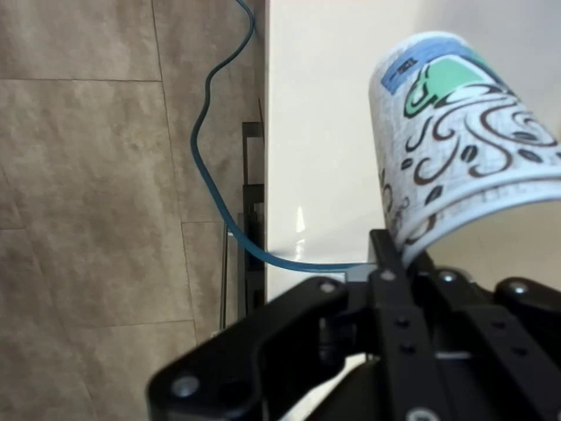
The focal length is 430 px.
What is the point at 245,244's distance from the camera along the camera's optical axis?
42.3 cm

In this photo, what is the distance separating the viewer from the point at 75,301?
1656 millimetres

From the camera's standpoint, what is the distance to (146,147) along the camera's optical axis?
53.01 inches

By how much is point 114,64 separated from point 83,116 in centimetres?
18.6

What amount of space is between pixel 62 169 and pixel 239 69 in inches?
24.49

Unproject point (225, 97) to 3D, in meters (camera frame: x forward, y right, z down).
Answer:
(1.278, -0.158, -0.331)

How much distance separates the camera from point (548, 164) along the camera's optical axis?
12.7 cm

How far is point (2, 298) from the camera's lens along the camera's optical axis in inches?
63.47

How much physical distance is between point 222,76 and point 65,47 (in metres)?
0.401

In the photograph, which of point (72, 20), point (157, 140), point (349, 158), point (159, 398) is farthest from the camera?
point (157, 140)

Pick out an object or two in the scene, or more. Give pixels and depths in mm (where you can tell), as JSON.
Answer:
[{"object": "tiled floor", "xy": [82, 176], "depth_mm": 1374}, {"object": "blue cable", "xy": [208, 91]}]

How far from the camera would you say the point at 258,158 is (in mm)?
1200

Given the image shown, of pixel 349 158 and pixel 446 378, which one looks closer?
pixel 446 378

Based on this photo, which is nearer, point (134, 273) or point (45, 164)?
point (45, 164)

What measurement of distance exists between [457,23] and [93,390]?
2.118 m

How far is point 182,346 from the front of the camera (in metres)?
1.859

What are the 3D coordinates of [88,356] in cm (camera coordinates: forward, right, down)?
(183.1, -78.5, 60.3)

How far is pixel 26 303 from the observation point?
1.637 meters
